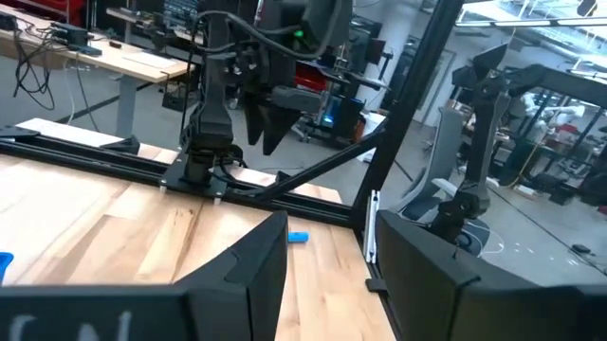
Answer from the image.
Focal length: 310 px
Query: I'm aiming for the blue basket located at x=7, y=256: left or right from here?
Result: For the blue basket located at x=7, y=256, it's left.
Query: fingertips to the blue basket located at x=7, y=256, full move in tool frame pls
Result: The gripper should go 32.2 cm left, 13.4 cm down and 17.1 cm forward.
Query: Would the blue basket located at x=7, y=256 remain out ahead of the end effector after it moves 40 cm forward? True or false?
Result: false
